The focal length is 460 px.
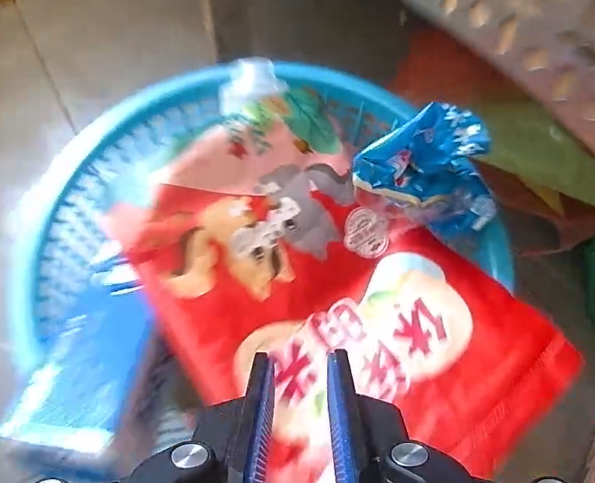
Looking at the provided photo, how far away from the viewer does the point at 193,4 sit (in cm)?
65.6

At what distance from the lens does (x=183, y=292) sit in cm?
20.6

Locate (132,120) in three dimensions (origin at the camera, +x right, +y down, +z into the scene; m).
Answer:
(-0.102, -0.075, 0.262)

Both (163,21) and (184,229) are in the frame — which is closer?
(184,229)

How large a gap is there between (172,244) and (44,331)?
0.095 meters

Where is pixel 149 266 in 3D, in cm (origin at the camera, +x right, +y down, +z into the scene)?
(-7.0, 1.1, 20.9)

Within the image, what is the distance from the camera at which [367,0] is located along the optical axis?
633 millimetres

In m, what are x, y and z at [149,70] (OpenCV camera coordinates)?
(-0.206, -0.240, 0.587)

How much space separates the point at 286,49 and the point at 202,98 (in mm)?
357

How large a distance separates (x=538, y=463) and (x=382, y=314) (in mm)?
302

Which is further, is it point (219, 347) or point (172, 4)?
point (172, 4)

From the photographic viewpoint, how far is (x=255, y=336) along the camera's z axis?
201 mm

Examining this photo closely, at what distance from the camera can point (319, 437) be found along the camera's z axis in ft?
0.564

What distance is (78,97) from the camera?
571mm

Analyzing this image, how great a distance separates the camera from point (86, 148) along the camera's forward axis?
10.02 inches

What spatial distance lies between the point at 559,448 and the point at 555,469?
0.072 ft

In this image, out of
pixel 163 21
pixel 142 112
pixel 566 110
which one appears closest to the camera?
pixel 566 110

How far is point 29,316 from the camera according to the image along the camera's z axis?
0.727ft

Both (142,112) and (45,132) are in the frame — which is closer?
(142,112)

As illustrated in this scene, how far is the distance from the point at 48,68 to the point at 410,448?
29.01 inches

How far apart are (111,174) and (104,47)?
470 millimetres

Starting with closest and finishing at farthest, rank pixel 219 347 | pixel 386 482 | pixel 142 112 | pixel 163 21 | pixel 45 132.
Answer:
pixel 386 482, pixel 219 347, pixel 142 112, pixel 45 132, pixel 163 21

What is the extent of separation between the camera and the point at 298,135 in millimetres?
245
